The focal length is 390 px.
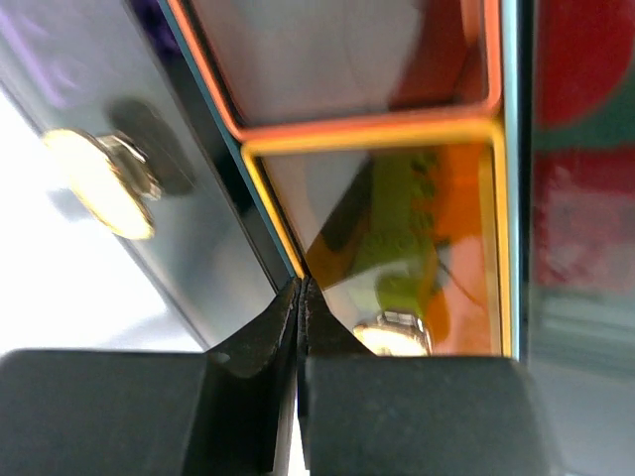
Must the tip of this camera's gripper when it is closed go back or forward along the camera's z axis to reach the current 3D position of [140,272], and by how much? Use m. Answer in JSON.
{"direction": "forward", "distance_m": 0.024}

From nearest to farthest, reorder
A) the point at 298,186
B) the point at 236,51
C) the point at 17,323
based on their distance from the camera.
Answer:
the point at 236,51 < the point at 298,186 < the point at 17,323

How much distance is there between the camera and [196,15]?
90 mm

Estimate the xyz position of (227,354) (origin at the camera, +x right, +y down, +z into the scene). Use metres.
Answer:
(-0.018, 0.022, 0.077)

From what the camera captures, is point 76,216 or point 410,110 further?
point 76,216

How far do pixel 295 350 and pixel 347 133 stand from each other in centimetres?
5.2

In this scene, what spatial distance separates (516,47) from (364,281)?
8.3cm

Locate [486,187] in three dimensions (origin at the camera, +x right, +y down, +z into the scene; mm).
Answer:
(38, -13, 88)

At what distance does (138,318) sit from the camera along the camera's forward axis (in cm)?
17.6

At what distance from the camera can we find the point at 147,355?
34 millimetres

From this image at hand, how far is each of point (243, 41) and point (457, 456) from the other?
92 mm

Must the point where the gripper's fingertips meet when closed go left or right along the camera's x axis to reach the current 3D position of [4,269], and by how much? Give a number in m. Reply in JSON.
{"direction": "left", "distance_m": 0.103}

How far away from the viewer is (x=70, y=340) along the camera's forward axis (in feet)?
0.50

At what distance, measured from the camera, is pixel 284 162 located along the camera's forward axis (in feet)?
0.36

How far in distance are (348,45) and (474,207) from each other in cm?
4.7

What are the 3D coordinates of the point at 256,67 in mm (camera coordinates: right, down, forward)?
(-15, -42, 93)

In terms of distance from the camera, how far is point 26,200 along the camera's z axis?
0.14 m

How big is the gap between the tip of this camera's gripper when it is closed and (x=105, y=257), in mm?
83

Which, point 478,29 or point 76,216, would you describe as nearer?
point 478,29

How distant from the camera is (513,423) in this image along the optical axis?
3.0 centimetres

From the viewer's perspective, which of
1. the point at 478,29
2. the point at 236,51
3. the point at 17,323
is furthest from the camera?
the point at 17,323

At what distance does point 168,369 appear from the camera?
33 mm

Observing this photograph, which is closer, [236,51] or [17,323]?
[236,51]

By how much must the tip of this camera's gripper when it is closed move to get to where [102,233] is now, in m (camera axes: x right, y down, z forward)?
(-0.082, -0.021, 0.009)

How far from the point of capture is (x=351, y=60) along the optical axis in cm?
8.2
